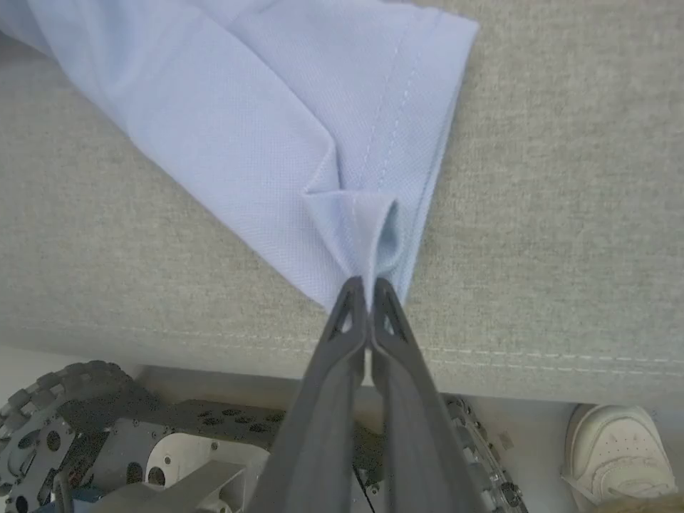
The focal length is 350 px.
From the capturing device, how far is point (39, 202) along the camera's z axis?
17.0 centimetres

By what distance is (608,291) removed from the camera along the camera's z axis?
109mm

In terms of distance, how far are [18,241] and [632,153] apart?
0.26 metres

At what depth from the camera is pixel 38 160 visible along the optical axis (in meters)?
0.17

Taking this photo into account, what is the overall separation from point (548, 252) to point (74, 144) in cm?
19.4

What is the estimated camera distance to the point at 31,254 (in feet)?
0.58

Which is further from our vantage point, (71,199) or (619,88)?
(71,199)

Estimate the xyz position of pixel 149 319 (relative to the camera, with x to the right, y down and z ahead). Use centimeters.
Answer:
(-8.9, 2.9, 16.5)

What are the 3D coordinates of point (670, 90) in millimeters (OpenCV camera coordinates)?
(98, -50, 97)

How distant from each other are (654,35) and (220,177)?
14.9 centimetres

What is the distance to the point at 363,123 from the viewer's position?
0.12m

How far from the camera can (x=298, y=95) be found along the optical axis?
0.420 ft

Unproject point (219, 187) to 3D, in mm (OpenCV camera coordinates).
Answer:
(-46, -26, 135)

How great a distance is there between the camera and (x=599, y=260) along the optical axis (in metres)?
0.11

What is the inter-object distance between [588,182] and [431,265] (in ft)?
0.18

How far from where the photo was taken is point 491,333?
122mm

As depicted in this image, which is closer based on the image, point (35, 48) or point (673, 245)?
point (673, 245)

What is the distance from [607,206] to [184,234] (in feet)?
0.52

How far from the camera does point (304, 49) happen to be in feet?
0.41

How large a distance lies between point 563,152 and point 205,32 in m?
0.14

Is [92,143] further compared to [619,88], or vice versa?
[92,143]
